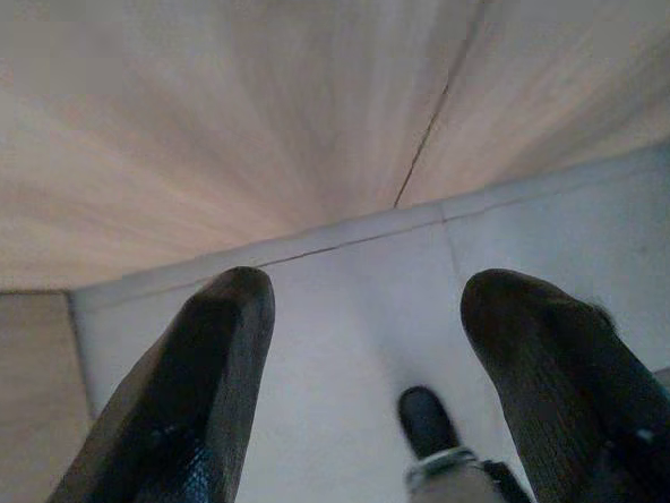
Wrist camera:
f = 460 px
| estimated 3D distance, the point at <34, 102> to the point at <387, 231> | 52.2 centimeters |
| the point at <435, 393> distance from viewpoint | 64.6 centimeters |
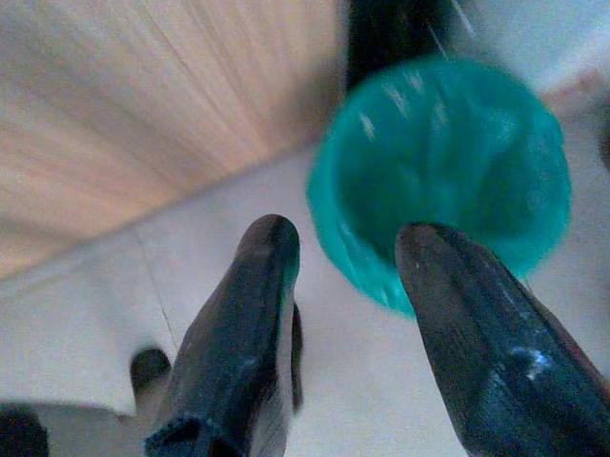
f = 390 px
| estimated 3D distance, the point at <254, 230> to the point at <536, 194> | 40.0 centimeters |
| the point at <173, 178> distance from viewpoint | 59.2 centimeters |
